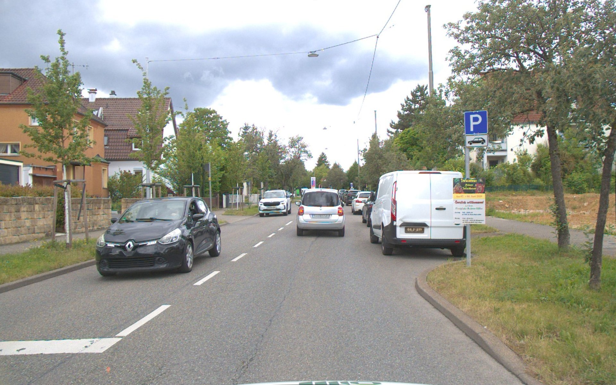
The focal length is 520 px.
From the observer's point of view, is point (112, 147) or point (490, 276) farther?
point (112, 147)

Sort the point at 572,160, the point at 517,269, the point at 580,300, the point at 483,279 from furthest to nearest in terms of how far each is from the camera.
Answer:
the point at 572,160 → the point at 517,269 → the point at 483,279 → the point at 580,300

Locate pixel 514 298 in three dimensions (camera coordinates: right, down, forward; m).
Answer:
(2.64, 1.36, 6.79)

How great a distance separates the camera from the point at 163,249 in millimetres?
9484

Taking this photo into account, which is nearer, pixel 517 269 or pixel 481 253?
pixel 517 269

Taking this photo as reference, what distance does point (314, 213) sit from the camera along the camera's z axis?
16.9 meters

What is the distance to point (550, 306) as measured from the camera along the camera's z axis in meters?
6.26

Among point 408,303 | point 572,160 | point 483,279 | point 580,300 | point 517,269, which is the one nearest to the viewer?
point 580,300

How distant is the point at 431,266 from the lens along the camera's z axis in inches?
417

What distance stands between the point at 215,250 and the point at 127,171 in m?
36.6

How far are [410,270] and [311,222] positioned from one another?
690 centimetres

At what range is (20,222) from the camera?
16.1 m

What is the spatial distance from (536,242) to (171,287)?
29.2 feet

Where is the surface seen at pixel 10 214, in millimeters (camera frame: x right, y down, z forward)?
(-9121, 712, 15615)

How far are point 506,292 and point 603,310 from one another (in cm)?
140

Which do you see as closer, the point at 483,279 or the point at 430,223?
the point at 483,279

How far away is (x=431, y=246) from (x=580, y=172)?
37771 mm

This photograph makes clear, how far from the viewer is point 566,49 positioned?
669 cm

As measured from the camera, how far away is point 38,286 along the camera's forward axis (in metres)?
9.33

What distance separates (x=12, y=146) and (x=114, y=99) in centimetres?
1891

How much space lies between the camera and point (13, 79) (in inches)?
1337

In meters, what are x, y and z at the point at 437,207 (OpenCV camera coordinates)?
(2.84, 0.39, 11.85)

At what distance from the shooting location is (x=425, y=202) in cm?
1182
